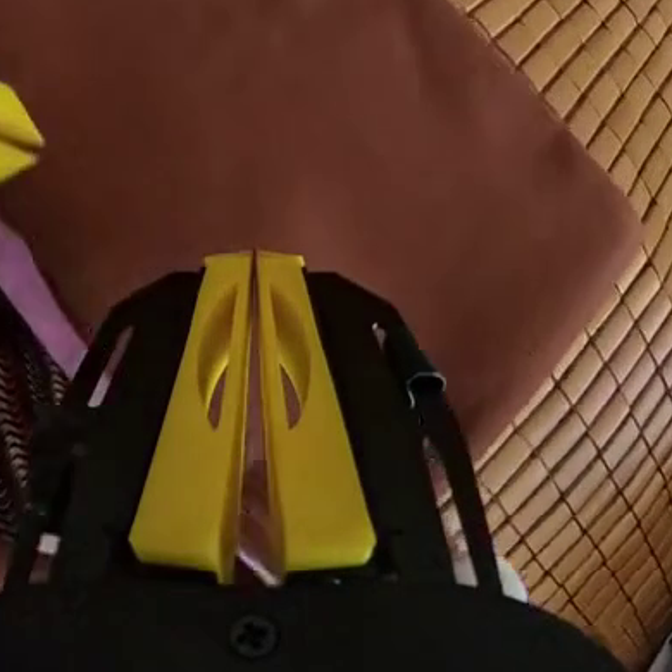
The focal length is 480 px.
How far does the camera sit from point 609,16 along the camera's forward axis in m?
0.327

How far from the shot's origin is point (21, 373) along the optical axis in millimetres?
499

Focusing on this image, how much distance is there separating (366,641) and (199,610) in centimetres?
1.9

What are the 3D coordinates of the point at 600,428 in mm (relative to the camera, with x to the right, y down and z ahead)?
(203, 75, 346)

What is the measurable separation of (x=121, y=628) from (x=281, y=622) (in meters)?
0.018

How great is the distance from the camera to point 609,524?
0.363 meters

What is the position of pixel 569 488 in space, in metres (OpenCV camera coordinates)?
(0.179, 0.119, 0.346)

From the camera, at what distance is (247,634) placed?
0.051 meters

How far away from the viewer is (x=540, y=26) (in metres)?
0.305

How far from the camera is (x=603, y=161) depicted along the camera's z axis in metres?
0.323

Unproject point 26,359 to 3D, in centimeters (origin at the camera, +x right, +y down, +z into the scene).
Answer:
(-37.4, 4.0, 51.5)

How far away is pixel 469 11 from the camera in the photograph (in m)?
0.289

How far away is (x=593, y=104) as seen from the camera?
1.052ft

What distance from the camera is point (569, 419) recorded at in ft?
1.106
